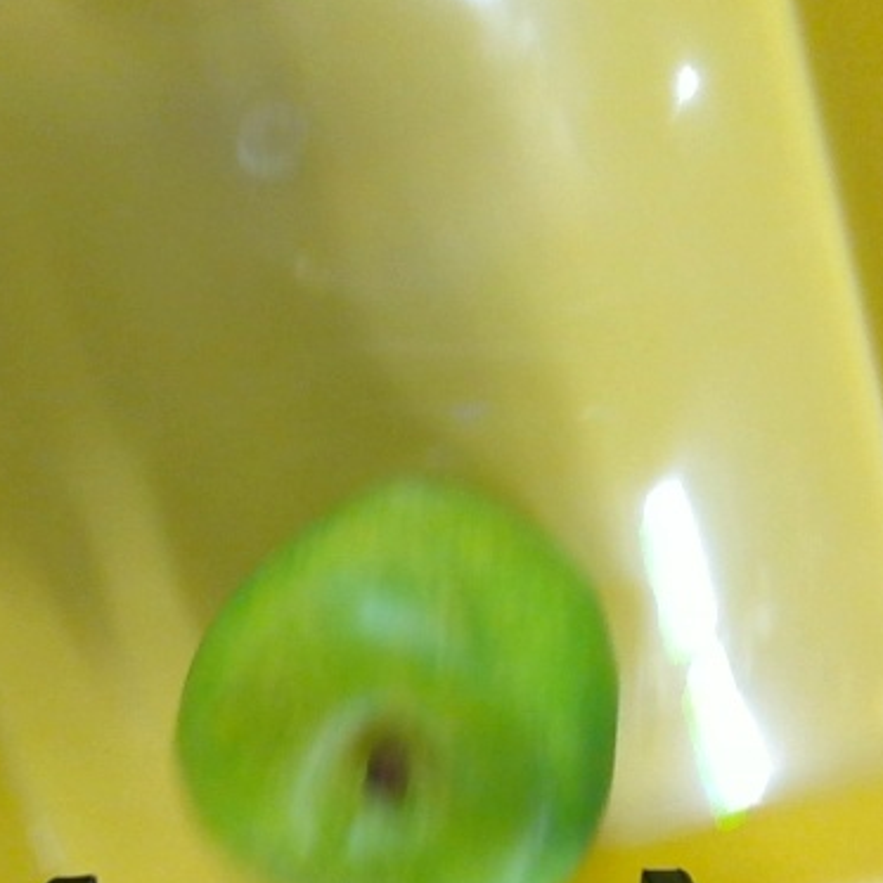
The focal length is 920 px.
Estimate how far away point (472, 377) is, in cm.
19.6
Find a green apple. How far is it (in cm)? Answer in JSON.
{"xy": [396, 746], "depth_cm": 13.8}
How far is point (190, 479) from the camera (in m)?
0.204
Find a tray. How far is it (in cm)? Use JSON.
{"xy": [72, 285], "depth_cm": 19.9}
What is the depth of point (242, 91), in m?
0.190
